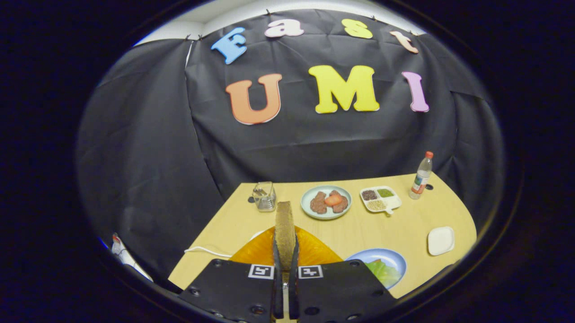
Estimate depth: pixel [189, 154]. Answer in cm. 69.5 centimeters.
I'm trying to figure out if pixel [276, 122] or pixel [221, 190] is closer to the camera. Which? Pixel [276, 122].
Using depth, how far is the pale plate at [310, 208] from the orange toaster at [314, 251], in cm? 45.5 centimeters.
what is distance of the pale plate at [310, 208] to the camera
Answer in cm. 52.3 centimeters.
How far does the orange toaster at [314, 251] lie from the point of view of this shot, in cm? 8.7 centimeters.
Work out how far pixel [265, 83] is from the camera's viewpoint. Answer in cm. 64.7 centimeters.
